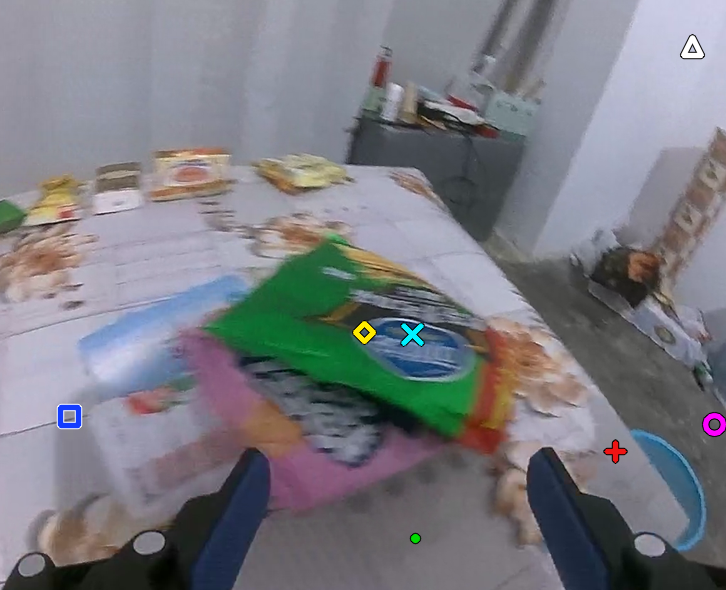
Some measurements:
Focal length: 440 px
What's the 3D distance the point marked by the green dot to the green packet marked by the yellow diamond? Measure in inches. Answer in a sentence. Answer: Measured in 3D, the distance from the point marked by the green dot to the green packet marked by the yellow diamond is 4.7in.
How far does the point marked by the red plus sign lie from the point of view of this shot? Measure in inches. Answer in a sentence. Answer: The point marked by the red plus sign appears at a camera distance of 11.4in.
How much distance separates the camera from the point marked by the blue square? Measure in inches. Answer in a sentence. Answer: The point marked by the blue square is at a depth of 9.0in.
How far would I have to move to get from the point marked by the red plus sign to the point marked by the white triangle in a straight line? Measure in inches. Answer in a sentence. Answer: Between the point marked by the red plus sign and the point marked by the white triangle, the distance is 67.0in.
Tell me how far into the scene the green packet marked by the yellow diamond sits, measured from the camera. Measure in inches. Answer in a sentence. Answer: The range from the camera to the green packet marked by the yellow diamond is 8.6in.
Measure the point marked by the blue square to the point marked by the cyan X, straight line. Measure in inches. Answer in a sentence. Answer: distance from the point marked by the blue square to the point marked by the cyan X is roughly 8.8in
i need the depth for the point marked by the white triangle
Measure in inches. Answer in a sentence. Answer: Looking through the camera, the point marked by the white triangle is about 43.4in away.
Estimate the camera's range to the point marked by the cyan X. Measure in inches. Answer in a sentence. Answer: The point marked by the cyan X sits 8.8in from the camera.
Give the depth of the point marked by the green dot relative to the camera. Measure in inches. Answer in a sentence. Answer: The z-distance from the camera to the point marked by the green dot is 8.6in.
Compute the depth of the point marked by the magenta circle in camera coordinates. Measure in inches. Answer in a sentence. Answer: From the lens, the point marked by the magenta circle is about 41.4in away.
